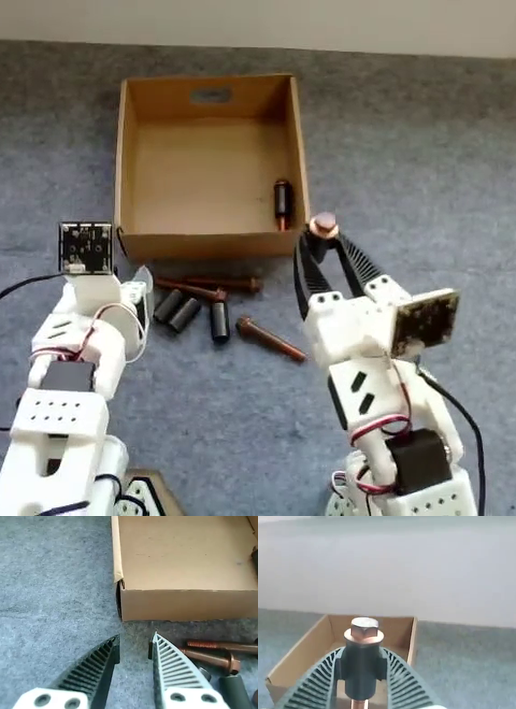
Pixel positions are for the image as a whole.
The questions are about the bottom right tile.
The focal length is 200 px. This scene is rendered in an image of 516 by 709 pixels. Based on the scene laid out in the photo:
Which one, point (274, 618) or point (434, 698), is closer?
point (434, 698)

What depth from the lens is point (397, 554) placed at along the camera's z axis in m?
0.436

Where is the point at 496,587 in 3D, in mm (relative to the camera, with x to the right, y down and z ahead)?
(219, -51, 413)

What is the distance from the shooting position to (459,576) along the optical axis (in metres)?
0.422

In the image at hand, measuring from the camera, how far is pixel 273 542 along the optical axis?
20.01 inches

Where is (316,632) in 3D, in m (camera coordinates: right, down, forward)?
(-0.128, 0.036, 0.372)

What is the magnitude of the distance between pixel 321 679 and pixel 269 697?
12.52 inches

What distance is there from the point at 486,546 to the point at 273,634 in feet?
1.756

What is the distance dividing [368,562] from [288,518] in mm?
192

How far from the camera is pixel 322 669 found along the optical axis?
10.5 cm

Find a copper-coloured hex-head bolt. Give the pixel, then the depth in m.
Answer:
[364,631], 0.107 m

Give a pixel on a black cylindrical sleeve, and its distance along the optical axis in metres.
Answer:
[359,670], 0.112 metres

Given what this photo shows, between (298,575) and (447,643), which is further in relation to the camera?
(298,575)

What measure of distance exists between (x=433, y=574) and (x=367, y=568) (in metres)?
0.150

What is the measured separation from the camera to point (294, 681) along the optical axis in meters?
0.323

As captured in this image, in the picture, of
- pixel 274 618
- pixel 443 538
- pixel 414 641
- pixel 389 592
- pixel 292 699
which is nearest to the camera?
pixel 292 699

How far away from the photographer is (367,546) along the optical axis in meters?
0.446

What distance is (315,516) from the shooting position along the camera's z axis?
1.386 feet

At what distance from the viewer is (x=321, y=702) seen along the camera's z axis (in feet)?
0.271
